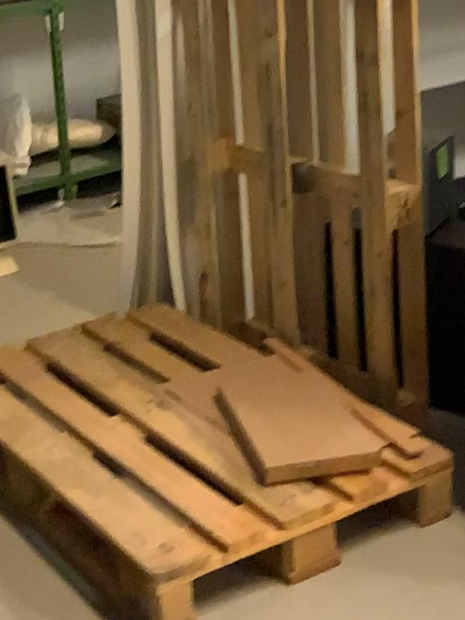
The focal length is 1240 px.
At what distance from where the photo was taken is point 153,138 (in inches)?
145

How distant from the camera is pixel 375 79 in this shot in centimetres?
305

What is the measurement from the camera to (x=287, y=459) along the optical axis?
2.84 m

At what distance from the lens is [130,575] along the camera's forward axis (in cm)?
255

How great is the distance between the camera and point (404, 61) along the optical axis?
300 centimetres

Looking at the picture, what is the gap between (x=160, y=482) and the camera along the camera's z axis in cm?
279

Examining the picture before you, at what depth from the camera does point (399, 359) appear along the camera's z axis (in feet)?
10.6

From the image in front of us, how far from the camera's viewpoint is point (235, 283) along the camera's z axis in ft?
12.0

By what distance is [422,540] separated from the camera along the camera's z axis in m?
2.83
